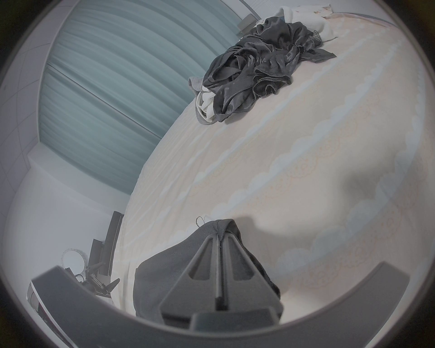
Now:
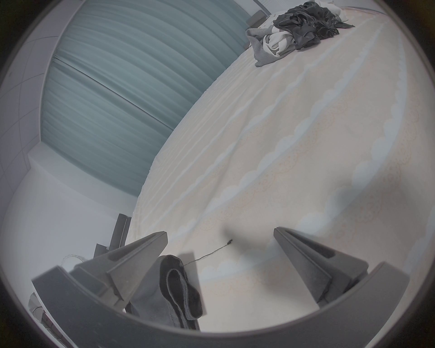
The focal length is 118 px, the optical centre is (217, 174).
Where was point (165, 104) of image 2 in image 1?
[153, 114]
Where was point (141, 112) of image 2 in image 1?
[131, 120]
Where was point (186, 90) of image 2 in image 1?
[172, 100]
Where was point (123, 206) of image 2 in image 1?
[118, 204]
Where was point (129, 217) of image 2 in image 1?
[122, 216]
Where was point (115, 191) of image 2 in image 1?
[110, 190]
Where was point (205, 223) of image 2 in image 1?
[139, 262]
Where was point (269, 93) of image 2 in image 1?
[175, 189]
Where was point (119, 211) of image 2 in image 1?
[114, 209]
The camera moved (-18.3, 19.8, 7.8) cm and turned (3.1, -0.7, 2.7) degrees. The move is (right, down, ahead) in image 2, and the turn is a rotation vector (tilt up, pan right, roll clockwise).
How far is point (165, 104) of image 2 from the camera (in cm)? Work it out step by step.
Match in image 1: (153, 114)
Lens distortion: too large to triangulate
Depth ≈ 120.8 cm
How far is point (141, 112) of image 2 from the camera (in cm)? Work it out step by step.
Match in image 1: (131, 120)
Lens distortion: too large to triangulate
Depth ≈ 119.1 cm
